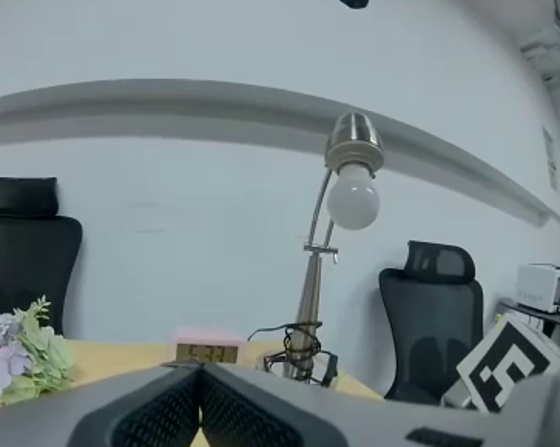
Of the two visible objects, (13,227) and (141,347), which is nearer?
(141,347)

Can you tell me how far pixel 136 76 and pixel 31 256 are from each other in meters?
0.726

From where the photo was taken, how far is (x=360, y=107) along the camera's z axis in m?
0.873

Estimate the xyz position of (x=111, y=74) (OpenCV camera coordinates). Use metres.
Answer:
(-0.508, -0.528, 0.582)

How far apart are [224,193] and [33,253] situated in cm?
73.4

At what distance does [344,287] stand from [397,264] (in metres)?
0.297

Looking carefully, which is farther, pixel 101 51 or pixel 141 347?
pixel 101 51

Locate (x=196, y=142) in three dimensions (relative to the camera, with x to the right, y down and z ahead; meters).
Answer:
(-0.291, -0.309, 0.812)

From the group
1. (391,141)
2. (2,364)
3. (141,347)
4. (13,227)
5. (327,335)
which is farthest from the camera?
(391,141)

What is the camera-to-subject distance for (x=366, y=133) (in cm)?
22.7

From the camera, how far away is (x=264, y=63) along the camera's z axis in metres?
0.758

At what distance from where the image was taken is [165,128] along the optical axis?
77.6 centimetres

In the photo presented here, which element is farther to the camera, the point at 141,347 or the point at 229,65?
the point at 229,65

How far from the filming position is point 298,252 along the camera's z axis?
92.8 cm

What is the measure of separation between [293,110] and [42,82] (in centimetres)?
94.5

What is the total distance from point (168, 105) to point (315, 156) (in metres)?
0.601

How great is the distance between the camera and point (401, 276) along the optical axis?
95.1 cm

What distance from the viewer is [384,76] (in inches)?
36.81

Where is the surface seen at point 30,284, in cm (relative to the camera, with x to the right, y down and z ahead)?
(-80.5, 18.5, 45.7)

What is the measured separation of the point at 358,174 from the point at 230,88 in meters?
0.705

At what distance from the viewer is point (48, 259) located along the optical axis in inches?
20.33

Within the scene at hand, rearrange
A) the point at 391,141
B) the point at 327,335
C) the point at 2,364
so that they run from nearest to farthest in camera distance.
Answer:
the point at 2,364
the point at 327,335
the point at 391,141

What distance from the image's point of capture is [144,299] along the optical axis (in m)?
0.726
